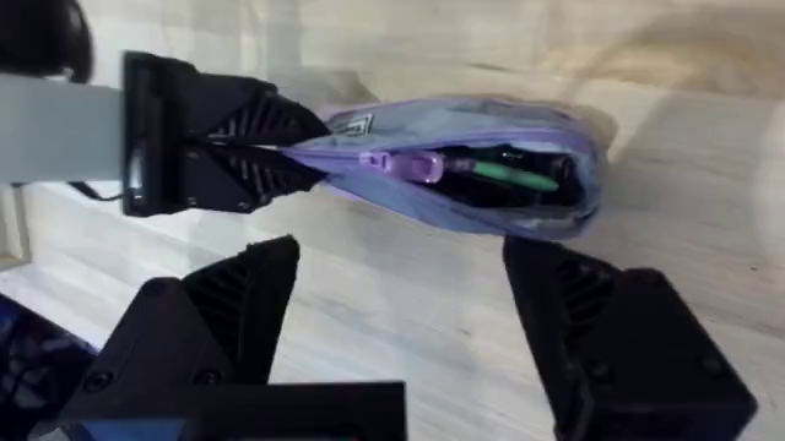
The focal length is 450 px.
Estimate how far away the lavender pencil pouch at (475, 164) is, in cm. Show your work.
Actual span ≈ 19.1 cm
Opposite edges: (291, 147), (599, 176)
Apparent span = √((599 - 291)² + (176 - 147)²) = 309 px
Distance from the camera = focal length × actual span / apparent span = 450 × 19.1 / 309 = 27.8 cm
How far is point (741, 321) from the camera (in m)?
0.282
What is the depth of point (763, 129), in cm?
25.7
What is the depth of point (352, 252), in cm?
40.8
